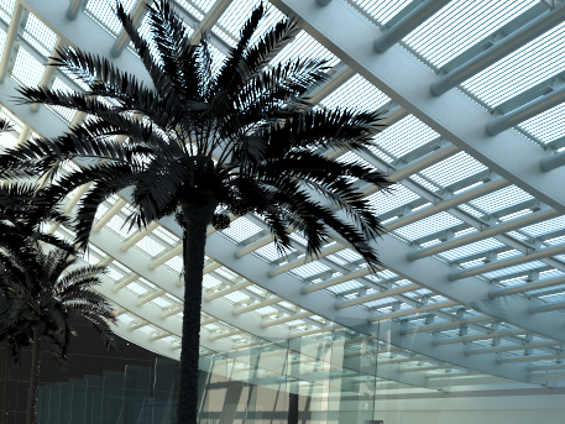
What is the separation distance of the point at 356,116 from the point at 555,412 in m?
7.00

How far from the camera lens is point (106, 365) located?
143 ft

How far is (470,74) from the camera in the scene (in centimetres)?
1424

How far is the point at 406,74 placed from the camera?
49.3 ft

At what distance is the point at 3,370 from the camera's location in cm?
4236

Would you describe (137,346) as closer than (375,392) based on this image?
No

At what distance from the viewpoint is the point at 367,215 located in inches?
577

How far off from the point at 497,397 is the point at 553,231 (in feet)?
33.3

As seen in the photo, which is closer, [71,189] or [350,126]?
[350,126]

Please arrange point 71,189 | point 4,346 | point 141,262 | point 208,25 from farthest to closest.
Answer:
point 4,346 → point 141,262 → point 208,25 → point 71,189

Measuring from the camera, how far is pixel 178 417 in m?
13.7

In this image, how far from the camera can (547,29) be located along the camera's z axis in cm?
1266

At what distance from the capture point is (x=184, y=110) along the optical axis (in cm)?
1359

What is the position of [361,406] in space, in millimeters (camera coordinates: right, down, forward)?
(820, 1975, 10982)

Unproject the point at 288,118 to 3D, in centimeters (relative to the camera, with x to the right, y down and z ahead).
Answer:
(8, -116, 1439)

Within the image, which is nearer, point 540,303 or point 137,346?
point 540,303

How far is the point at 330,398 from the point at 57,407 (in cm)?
2271

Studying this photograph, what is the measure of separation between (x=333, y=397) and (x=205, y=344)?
2787 cm

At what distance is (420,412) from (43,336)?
31.5 metres

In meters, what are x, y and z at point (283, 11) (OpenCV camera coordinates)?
(0.01, -2.51, 14.80)

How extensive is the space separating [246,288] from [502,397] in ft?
70.0

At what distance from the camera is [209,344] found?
38473 millimetres

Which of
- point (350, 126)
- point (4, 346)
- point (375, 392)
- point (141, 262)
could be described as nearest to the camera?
point (375, 392)
